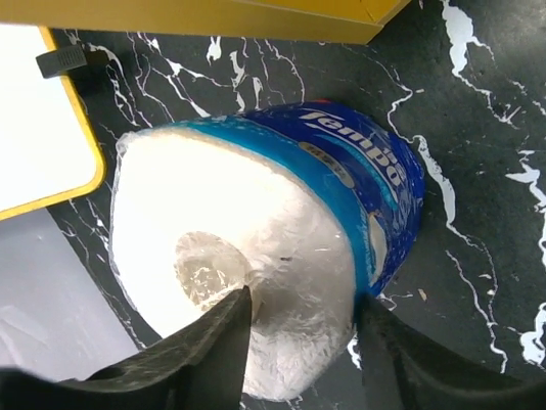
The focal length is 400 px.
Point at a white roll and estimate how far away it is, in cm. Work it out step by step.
Position in the image: (211, 219)
Opposite edges: (116, 181), (350, 338)
Size in pixels = sqrt((350 - 116)**2 + (338 - 181)**2) = 282 px
Actual size ~ 10.3 cm
Depth = focal length * actual size / size in pixels = 400 * 10.3 / 282 = 14.6 cm
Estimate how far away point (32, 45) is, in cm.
26.1
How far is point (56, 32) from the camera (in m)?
0.272
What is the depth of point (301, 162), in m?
0.130
